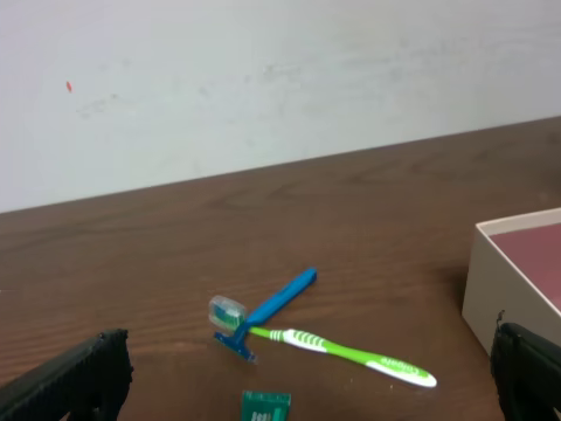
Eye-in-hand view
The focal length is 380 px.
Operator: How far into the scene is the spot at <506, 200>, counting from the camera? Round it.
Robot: Around 44 cm.
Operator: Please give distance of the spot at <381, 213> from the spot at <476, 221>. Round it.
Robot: I get 11 cm.
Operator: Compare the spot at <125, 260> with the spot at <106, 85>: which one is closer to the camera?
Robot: Closer: the spot at <125, 260>
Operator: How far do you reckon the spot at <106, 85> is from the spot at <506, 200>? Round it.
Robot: About 54 cm.
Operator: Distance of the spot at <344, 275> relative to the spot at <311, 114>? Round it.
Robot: That's roughly 30 cm.
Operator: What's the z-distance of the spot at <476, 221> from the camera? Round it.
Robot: I'd estimate 42 cm.
